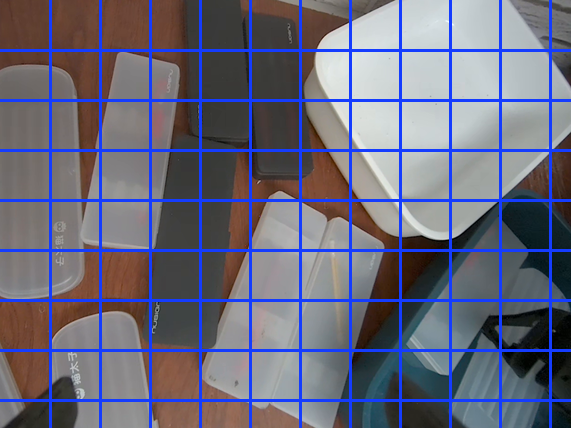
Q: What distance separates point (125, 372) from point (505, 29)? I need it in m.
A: 0.639
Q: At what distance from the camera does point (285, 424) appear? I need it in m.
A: 0.335
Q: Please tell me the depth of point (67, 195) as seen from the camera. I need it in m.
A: 0.271
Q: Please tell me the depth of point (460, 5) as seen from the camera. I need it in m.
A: 0.508
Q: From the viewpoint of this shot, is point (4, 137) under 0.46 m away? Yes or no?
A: Yes.
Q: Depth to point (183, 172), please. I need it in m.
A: 0.311
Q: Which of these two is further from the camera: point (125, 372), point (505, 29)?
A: point (505, 29)
